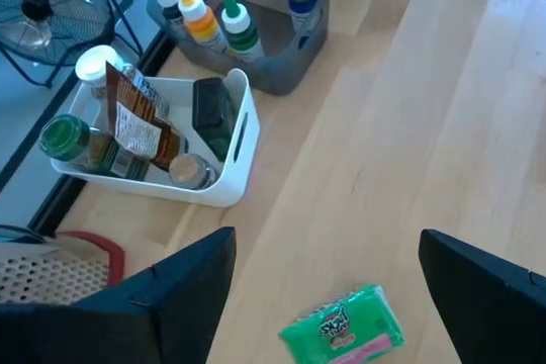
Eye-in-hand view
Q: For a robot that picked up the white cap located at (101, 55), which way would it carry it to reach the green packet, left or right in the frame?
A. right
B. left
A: A. right
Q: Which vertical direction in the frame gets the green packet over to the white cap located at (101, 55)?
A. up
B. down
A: A. up
